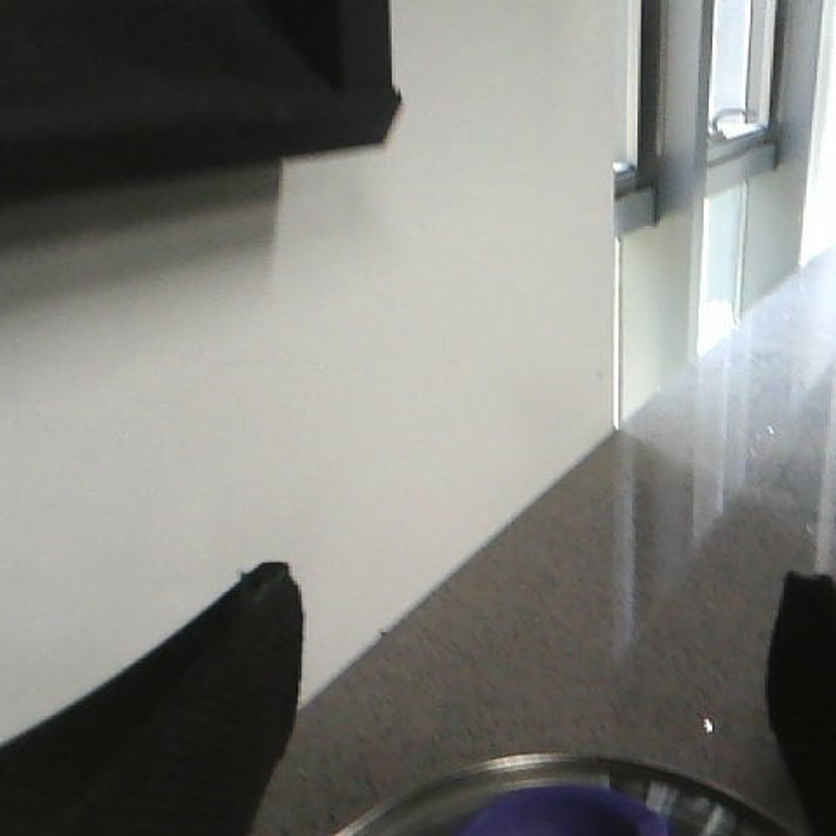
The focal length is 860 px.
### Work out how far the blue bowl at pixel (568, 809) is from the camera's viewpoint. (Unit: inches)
about 9.8 inches

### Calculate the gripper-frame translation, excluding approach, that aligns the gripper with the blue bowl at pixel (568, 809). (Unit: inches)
right: 0.3 inches, down: 5.1 inches

